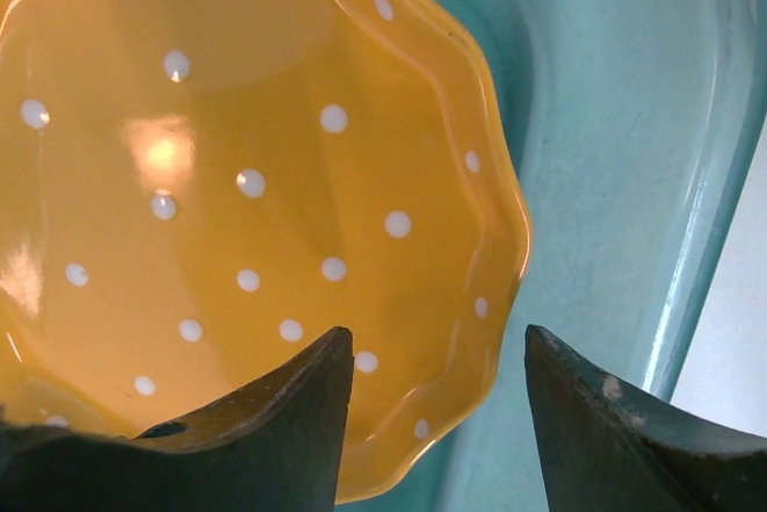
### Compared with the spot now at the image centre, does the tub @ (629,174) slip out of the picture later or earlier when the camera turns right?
Later

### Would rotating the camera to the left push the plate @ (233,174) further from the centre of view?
No

